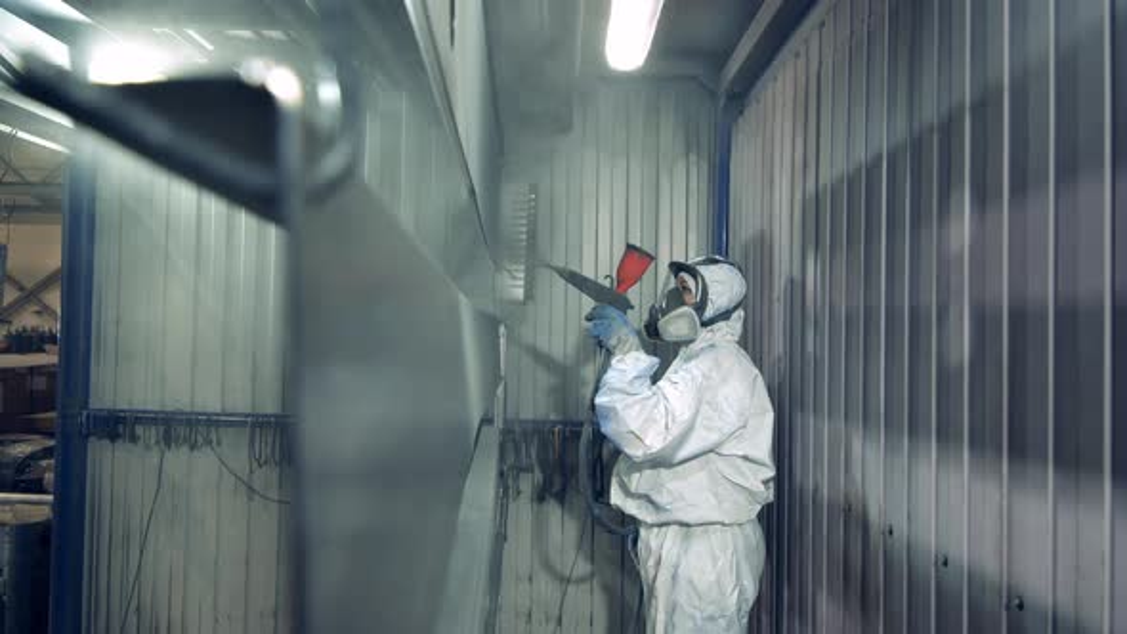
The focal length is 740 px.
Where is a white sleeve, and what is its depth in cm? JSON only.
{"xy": [659, 409], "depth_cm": 205.4}
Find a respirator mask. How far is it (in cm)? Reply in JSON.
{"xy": [677, 306], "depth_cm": 235.3}
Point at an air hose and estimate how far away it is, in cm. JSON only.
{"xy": [591, 464], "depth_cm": 252.4}
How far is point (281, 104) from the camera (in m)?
0.542
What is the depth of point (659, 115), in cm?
282.3
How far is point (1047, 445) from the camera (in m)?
1.162
